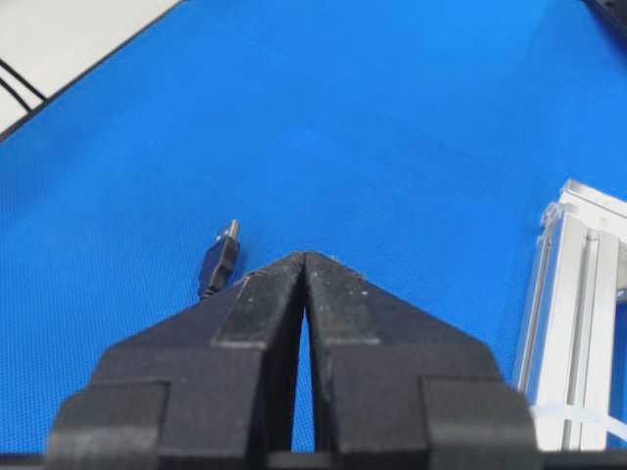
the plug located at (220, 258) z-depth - 26.0 centimetres.
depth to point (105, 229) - 27.5 centimetres.
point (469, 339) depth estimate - 9.5 centimetres.
